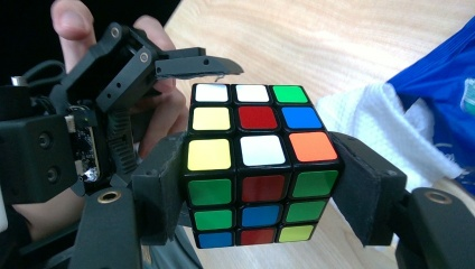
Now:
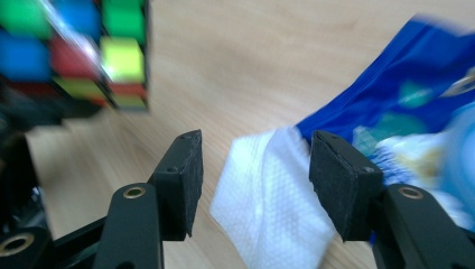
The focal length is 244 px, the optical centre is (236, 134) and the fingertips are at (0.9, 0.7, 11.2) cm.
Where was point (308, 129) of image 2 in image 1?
[403, 85]
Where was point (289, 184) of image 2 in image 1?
[381, 140]
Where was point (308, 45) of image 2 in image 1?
out of view
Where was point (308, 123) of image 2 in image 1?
[403, 78]
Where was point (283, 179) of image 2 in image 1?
[376, 135]
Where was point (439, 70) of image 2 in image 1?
out of view
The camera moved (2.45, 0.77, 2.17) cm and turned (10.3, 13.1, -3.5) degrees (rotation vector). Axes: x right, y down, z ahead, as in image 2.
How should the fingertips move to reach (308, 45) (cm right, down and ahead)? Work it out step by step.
In image 1: out of view, so can't triangulate
Estimated depth ≈ 23.3 cm
Right of the camera = (x - centre x) * depth / focal length = (308 - 236) * 23.3 / 244 = 6.9 cm
Down from the camera = (y - centre y) * depth / focal length = (45 - 134) * 23.3 / 244 = -8.5 cm
From the fingertips = (right, down, depth) - fingertips = (6.9, -8.5, 23.3) - (0.9, 0.7, 11.2) = (6.0, -9.2, 12.1) cm
Between the fingers? no
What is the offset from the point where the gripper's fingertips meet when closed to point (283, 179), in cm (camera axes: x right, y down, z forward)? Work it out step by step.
In image 1: (376, 135)
Lens distortion: small
Corrected for the turn = (376, 135) rotated by (-10.3, -13.1, 3.5) degrees = (310, 184)
Shift in x = 310 - 283 = 27 px
Pixels from centre = 310 - 236 = 74 px
Depth = (focal length * move right - pixels from centre * move ahead) / shift = (244 * 2.45 - 74 * 2.17) / 27 = (597.8 - 160.58) / 27 = 437.22 / 27 = 16.2 cm
Right of the camera = (x - centre x) * depth / focal length = (283 - 236) * 16.2 / 244 = 3.1 cm
Down from the camera = (y - centre y) * depth / focal length = (179 - 134) * 16.2 / 244 = 3.0 cm
From the fingertips = (right, down, depth) - fingertips = (3.1, 3.0, 16.2) - (0.9, 0.7, 11.2) = (2.2, 2.3, 5.0) cm
Between the fingers? no
